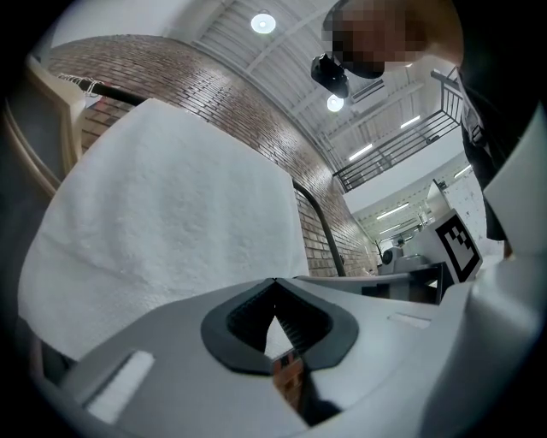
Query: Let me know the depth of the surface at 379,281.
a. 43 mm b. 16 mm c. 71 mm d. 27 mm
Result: c
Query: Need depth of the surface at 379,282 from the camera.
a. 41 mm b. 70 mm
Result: b
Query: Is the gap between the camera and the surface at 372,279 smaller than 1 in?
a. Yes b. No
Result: b
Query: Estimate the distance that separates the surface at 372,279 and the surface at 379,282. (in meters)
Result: 0.006 m
